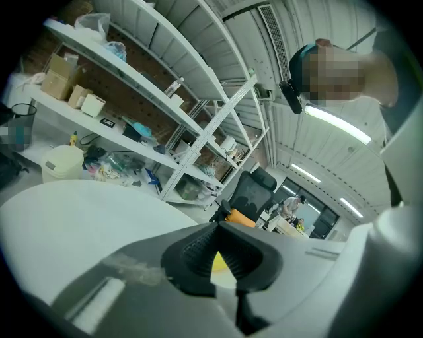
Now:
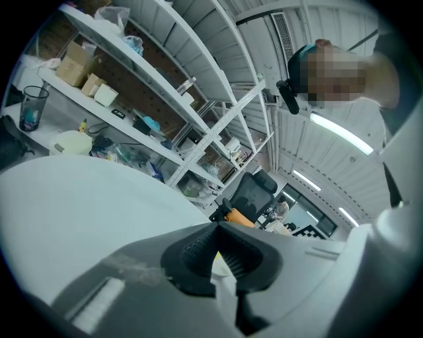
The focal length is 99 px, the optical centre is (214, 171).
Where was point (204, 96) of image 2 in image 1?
[195, 95]
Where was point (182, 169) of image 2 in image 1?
[177, 173]
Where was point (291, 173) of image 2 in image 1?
[290, 167]
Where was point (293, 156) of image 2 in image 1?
[291, 150]
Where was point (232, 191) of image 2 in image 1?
[231, 191]
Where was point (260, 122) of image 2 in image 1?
[255, 118]
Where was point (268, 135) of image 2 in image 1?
[264, 131]
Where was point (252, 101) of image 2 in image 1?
[244, 97]
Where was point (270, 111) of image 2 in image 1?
[264, 106]
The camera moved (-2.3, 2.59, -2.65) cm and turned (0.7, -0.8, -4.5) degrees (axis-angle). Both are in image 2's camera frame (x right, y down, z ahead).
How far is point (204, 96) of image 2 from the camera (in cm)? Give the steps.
Same point in image 1: (195, 95)
Lens distortion: too large to triangulate
Depth by eye ~ 118.2 cm
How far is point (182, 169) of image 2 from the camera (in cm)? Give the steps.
Same point in image 1: (177, 173)
Lens distortion: small
With the camera's turn undone = (177, 173) rotated by (-0.7, 0.8, 4.5) degrees = (178, 171)
Disparity in x = 178 - 182 = -4 px, too small to triangulate
Depth by eye ~ 100.8 cm
